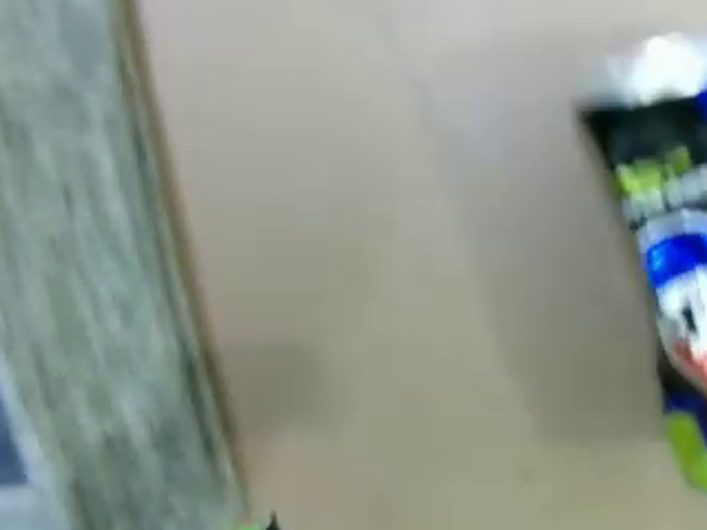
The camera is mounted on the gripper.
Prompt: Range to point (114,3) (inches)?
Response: 8.2 in

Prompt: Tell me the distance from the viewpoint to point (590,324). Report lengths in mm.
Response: 218 mm

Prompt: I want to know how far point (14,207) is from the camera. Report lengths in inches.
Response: 6.1 in

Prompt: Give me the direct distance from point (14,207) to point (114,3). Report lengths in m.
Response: 0.079 m

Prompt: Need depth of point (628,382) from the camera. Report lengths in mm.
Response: 219 mm

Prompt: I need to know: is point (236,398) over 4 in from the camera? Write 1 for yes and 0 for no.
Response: 1

